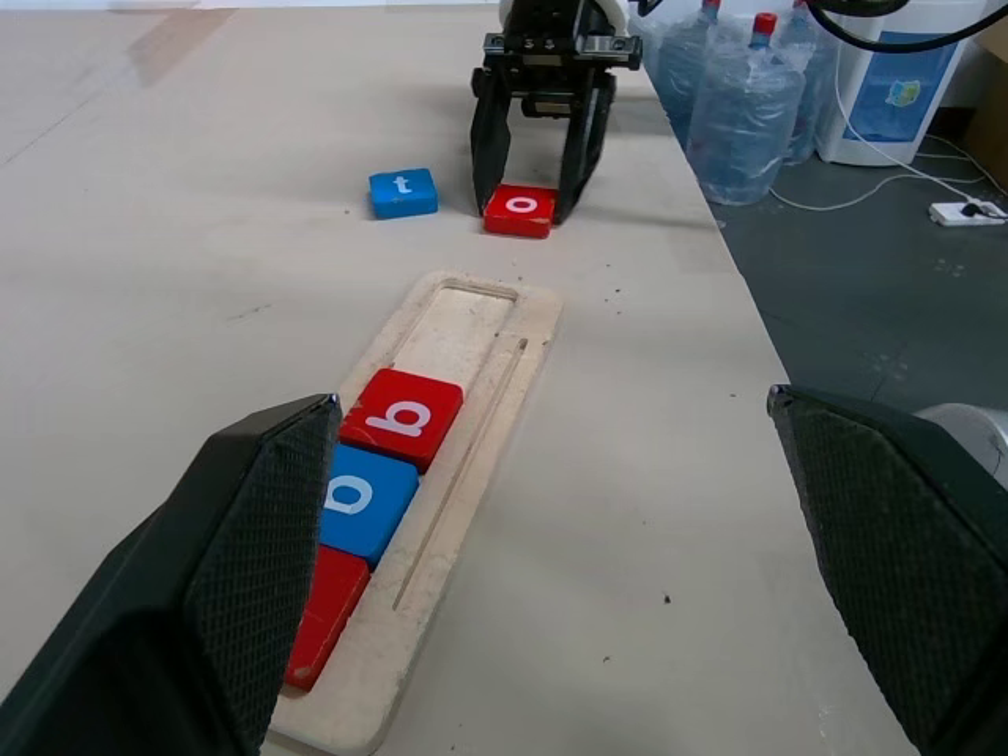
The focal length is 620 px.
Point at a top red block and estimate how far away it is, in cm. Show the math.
Pixel: (400, 418)
Endpoints: (360, 398), (447, 431)
Span in pixels = √((447 − 360)² + (431 − 398)²) = 93 px
Actual span ≈ 2.8 cm
Distance = focal length × actual span / span in pixels = 620 × 2.8 / 93 = 18.7 cm
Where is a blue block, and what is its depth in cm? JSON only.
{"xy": [372, 487], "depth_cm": 15.9}
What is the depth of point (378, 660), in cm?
13.1
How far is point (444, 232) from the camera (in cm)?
26.7
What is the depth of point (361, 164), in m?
0.311
